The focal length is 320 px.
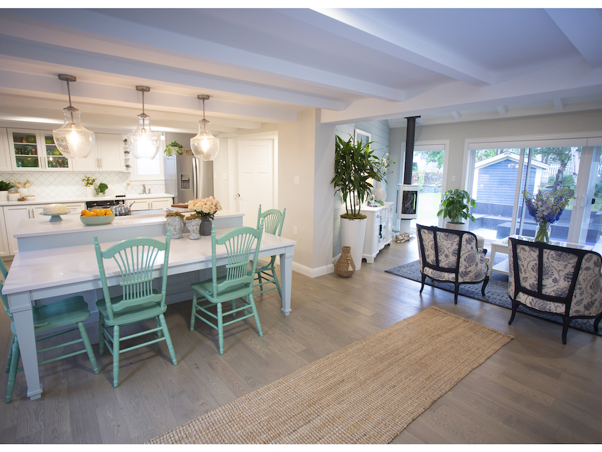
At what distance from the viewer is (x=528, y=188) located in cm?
554

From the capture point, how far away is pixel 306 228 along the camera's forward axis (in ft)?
15.0

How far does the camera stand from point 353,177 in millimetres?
4592

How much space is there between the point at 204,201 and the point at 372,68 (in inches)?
78.4

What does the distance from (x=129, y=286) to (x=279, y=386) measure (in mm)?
1310

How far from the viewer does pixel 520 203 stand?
5633 millimetres

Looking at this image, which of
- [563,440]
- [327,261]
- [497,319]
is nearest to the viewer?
[563,440]

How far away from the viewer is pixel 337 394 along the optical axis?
84.2 inches

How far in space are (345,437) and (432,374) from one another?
3.10 ft

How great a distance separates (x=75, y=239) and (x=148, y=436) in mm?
2062

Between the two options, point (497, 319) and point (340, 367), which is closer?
point (340, 367)

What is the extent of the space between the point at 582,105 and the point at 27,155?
28.6 feet

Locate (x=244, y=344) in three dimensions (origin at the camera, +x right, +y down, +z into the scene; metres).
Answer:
(-0.49, 1.03, 2.76)

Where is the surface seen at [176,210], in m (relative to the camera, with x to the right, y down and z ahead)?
(-1.38, -0.17, 3.50)

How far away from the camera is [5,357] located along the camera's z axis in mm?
2491

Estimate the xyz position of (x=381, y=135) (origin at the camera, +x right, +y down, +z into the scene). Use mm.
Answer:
(1658, -1863, 6576)

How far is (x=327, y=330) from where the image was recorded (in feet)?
9.93

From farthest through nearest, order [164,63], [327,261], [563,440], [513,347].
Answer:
[327,261]
[513,347]
[164,63]
[563,440]

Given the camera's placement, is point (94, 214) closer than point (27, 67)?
No

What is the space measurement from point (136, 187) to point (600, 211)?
26.9 feet

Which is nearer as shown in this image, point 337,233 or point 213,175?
point 337,233

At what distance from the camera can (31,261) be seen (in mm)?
2468

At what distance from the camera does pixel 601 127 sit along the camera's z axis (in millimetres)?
4593
